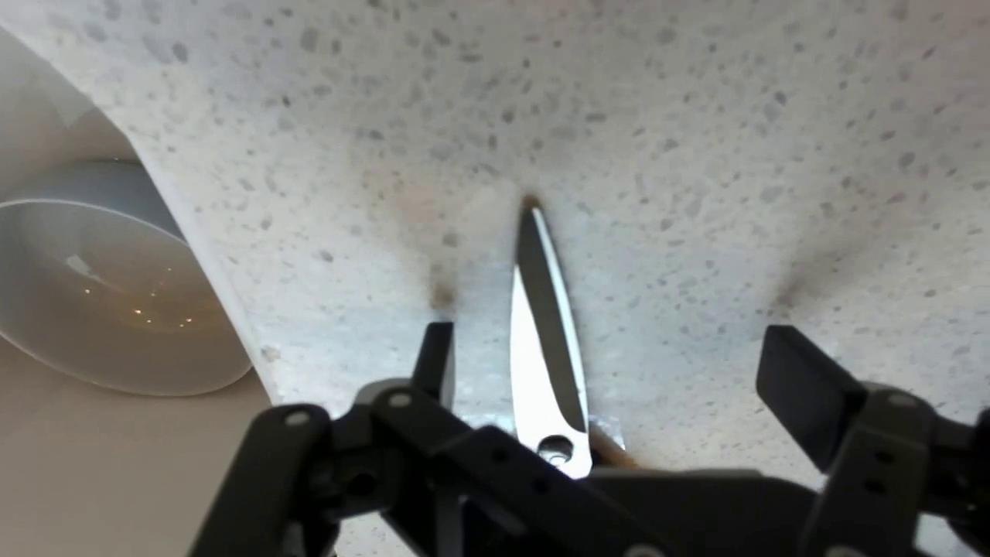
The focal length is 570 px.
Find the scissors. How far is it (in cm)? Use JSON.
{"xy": [544, 340], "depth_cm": 16.1}
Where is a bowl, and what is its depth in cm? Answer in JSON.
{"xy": [116, 286], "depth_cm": 42.1}
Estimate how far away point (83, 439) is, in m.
0.397
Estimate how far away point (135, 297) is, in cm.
42.7
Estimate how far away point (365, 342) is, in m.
0.164
